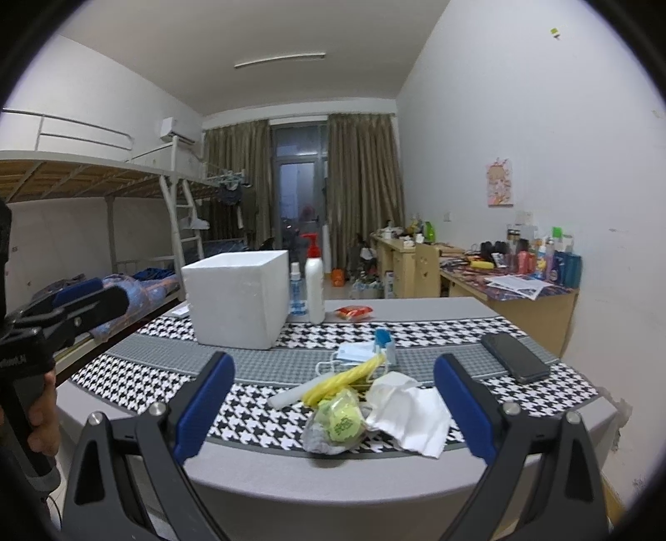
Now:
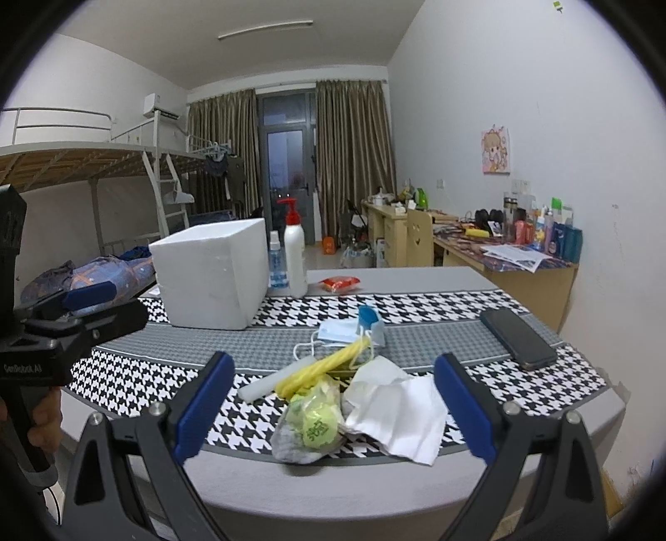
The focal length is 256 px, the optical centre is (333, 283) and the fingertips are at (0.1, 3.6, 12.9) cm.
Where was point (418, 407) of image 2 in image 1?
[425, 413]
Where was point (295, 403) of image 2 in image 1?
[323, 405]
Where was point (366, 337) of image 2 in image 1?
[382, 354]
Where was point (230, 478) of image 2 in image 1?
[262, 471]
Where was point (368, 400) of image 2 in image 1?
[383, 404]
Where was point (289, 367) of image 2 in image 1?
[311, 381]
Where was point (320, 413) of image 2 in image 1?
[346, 412]
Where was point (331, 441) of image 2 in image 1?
[354, 435]
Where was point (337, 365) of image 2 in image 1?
[356, 378]
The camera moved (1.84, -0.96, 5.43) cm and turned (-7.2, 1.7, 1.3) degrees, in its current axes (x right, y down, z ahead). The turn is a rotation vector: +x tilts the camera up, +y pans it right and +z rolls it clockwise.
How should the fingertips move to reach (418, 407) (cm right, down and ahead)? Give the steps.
Match in image 1: (425, 413)
Lens distortion: too large to triangulate
Estimated depth: about 24.0 cm
Right of the camera: about 9.1 cm
Down from the camera: about 13.3 cm
Offset = (right, down, depth) - fingertips = (9.1, 13.3, 24.0) - (0.1, 3.6, 12.9) = (9.0, 9.7, 11.1) cm
Would the fingertips close on that exact spot? no
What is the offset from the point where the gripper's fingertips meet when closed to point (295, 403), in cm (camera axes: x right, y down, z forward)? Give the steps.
Match in image 1: (323, 405)
Lens distortion: small
Corrected for the turn = (323, 405) rotated by (7.2, -1.7, -1.3) degrees = (318, 368)
Disparity in y = 368 - 403 = -35 px
Pixels from centre = 368 - 283 = 85 px
Depth = (focal length * move down - pixels from centre * move ahead) / disparity = (256 * (-0.96) - 85 * 5.43) / (-35) = (-245.76 - 461.55) / (-35) = -707.31 / (-35) = 20.2 cm
Right of the camera: about -3.3 cm
Down from the camera: about 10.4 cm
Offset = (right, down, depth) - fingertips = (-3.3, 10.4, 20.2) - (0.1, 3.6, 12.9) = (-3.4, 6.8, 7.3) cm
Would the fingertips close on that exact spot? no
